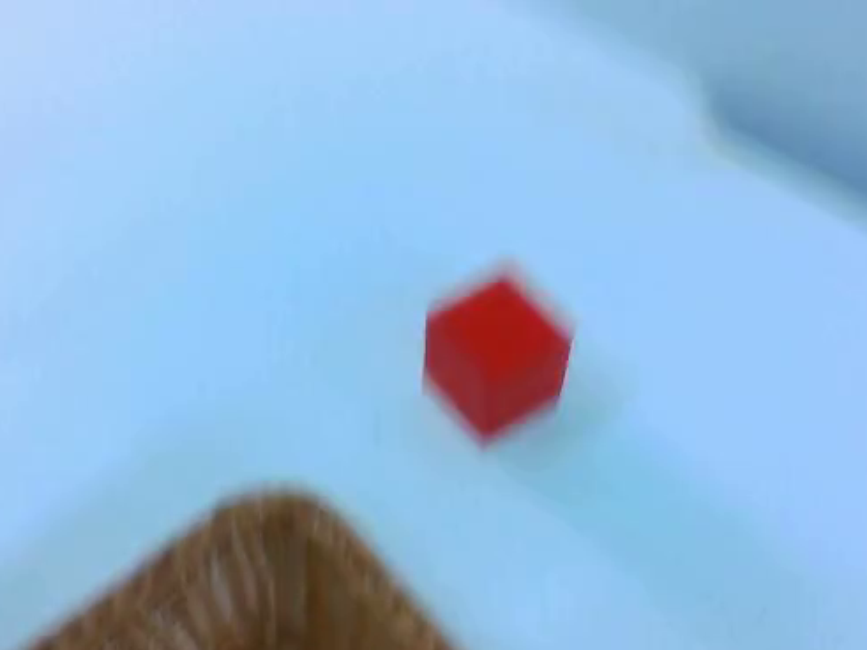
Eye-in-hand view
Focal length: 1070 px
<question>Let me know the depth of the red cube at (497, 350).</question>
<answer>18.7 inches</answer>
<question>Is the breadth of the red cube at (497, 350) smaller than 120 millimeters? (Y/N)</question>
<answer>Y</answer>
